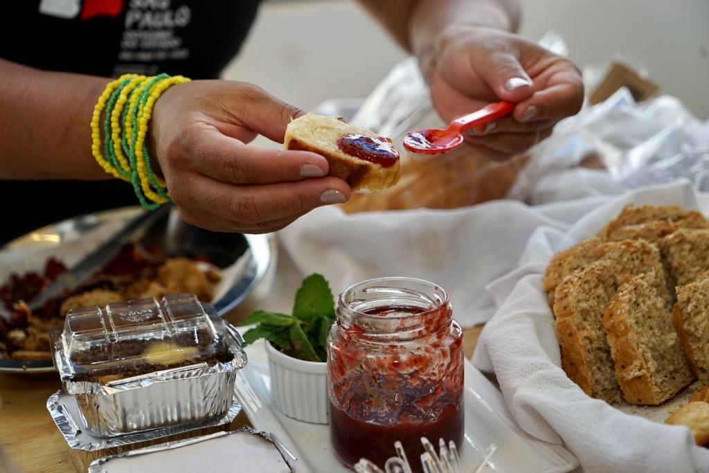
the depth at the bread slice with crust located at column 591, row 309? Give it in millimeters.
Roughly 733 mm.
Does a 42 mm opening suffice to grasp the bread slice with crust located at column 591, row 309 across its width? Write 1 for yes and 0 for no.
0
Tell me the distance between the camera and the aluminum foil container located at column 153, row 386. Give it in millimeters.
663 mm from the camera.
